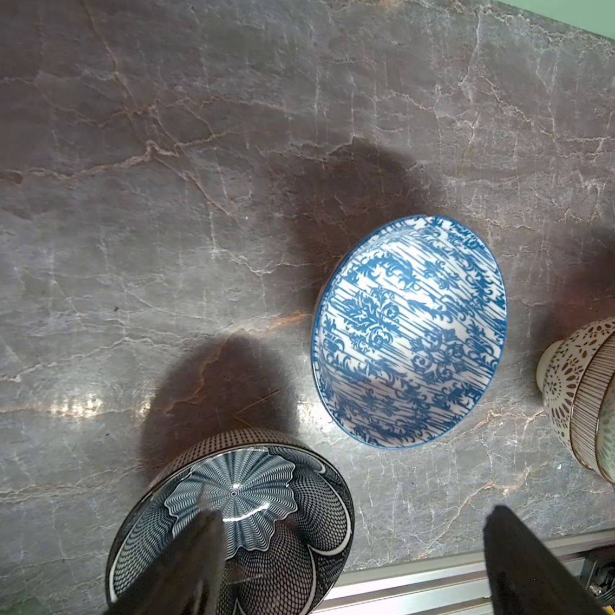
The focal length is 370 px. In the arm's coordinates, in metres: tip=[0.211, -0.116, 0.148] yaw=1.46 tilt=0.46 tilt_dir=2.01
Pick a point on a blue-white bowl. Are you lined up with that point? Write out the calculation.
Blue-white bowl: pixel (412, 311)
Going straight down, the gripper lands at: (262, 357)
Gap right in the image ≈ 0.095 m
Gap up in the image ≈ 0.021 m
Image right, in the arm's axes = (cos(yaw), sin(yaw)) = (cos(1.46), sin(1.46)) = (0.111, 0.994)
Image up, in the arm's axes = (-sin(yaw), cos(yaw)) = (-0.994, 0.111)
Move = gap right × image right + gap up × image up = 0.095 × (0.111, 0.994) + 0.021 × (-0.994, 0.111) = (-0.010, 0.097) m
Target = tip + move = (0.211, -0.116) + (-0.010, 0.097) = (0.201, -0.019) m
Length of the move = √((-0.010)² + 0.097²) = 0.098 m
Lined up (within 0.02 m)? 0.098 ≥ 0.02, so no
